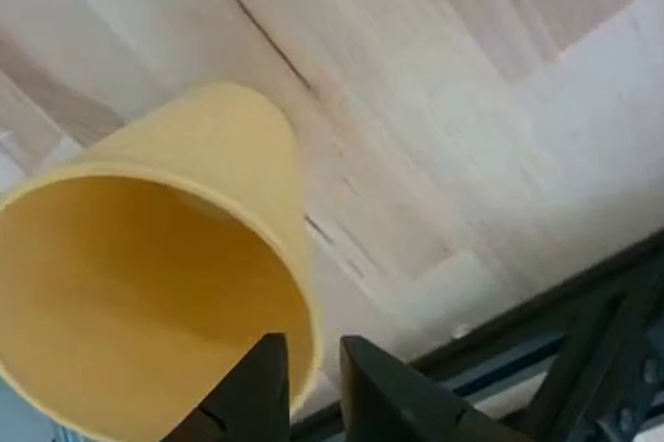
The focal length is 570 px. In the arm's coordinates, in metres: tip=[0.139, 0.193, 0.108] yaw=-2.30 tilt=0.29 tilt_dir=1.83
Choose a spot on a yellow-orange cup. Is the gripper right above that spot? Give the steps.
Yellow-orange cup: pixel (137, 264)
Spot straight below the gripper: (355, 133)
Gap right in the picture: about -0.064 m
Gap up in the picture: about -0.025 m
Picture right, in the arm's axes = (cos(yaw), sin(yaw)) = (cos(-2.30), sin(-2.30)) = (-0.666, -0.746)
Picture up, in the arm's axes = (-sin(yaw), cos(yaw)) = (0.746, -0.666)
Move = gap right * picture right + gap up * picture up = -0.064 * (-0.666, -0.746) + (-0.025) * (0.746, -0.666) = (0.024, 0.064) m
Goal = tip + move = (0.139, 0.193) + (0.024, 0.064) = (0.163, 0.257) m
Length of the move = sqrt(0.024^2 + 0.064^2) = 0.068 m
Lined up (within 0.02 m)? 0.068 >= 0.02, so no
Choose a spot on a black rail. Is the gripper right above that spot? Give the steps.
Black rail: pixel (623, 314)
Spot straight below the gripper: (355, 133)
Gap right in the picture: about 0.098 m
Gap up in the picture: about -0.048 m
Picture right, in the arm's axes = (cos(yaw), sin(yaw)) = (cos(-2.30), sin(-2.30)) = (-0.666, -0.746)
Picture up, in the arm's axes = (-sin(yaw), cos(yaw)) = (0.746, -0.666)
Move = gap right * picture right + gap up * picture up = 0.098 * (-0.666, -0.746) + (-0.048) * (0.746, -0.666) = (-0.101, -0.041) m
Goal = tip + move = (0.139, 0.193) + (-0.101, -0.041) = (0.038, 0.152) m
Length of the move = sqrt((-0.101)^2 + (-0.041)^2) = 0.109 m
Lined up (within 0.02 m)? 0.109 >= 0.02, so no
